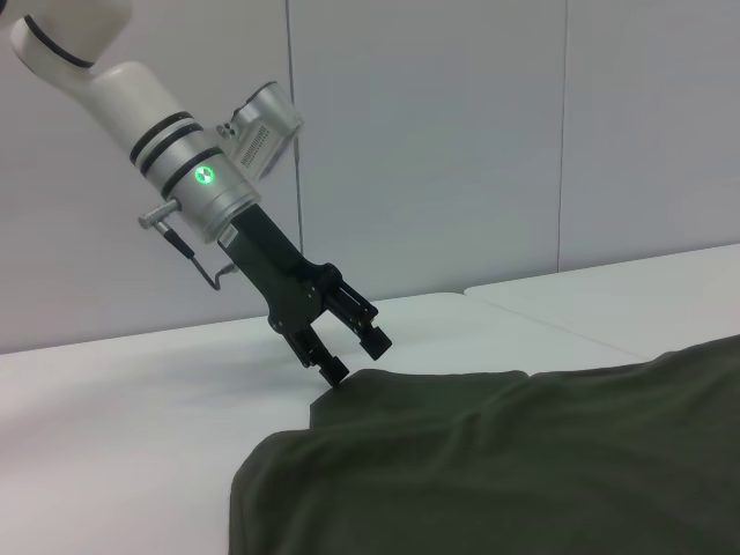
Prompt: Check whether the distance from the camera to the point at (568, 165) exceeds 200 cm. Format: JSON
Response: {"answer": false}

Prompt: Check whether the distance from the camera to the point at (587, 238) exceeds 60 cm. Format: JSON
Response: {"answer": true}

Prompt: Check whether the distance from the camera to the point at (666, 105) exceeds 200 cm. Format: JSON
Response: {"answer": false}

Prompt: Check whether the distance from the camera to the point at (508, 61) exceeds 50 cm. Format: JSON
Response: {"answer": true}

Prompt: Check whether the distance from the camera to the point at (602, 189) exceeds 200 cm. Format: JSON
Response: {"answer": false}

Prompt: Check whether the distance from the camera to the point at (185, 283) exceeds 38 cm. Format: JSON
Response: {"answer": true}

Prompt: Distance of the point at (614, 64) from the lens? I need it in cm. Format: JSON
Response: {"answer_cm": 99.6}

